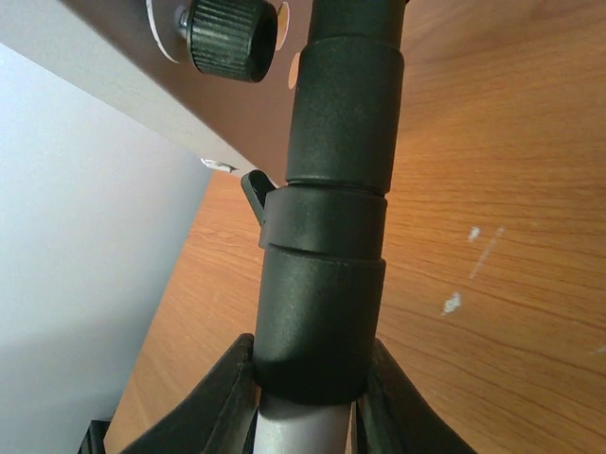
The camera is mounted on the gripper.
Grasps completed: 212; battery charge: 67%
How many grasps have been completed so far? 212 grasps have been completed.
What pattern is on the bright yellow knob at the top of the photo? The knob at the top isn't yellow; it is black, with ridges around its side.
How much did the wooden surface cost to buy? I can't tell what the wooden surface cost from a photo.
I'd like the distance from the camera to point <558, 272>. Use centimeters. It's 15.6 centimeters away.
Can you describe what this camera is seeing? A black cylindrical object with stepped rings runs down the middle of the view, with a pale silvery section at its lower end between dark gripper fingers. Behind it is a brown wood-grain surface with a few pale marks, and a box-like object with a ridged black knob is at the upper left. A plain pale grey-blue area fills the left side.
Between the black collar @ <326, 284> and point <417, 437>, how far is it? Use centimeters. About 2.8 centimeters apart.
